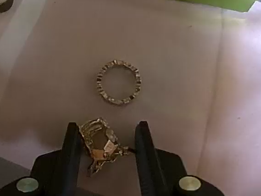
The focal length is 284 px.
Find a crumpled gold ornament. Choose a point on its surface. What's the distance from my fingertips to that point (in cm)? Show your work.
Where the fingertips would meet: pixel (112, 137), depth ≈ 12.9 cm
Crumpled gold ornament: pixel (100, 143), depth ≈ 11.8 cm
Ahead = object depth − fingertip depth = 11.8 − 12.9 = -1.1 cm
Right of the fingertips ≈ -0.5 cm
Down from the fingertips ≈ 0.0 cm
Distance = √(ahead² + right² + down²) = √((-1.1)² + (-0.5)² + 0.0²) = 1.2 cm
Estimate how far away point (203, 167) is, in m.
0.121
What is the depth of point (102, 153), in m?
0.116
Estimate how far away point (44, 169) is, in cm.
8.6
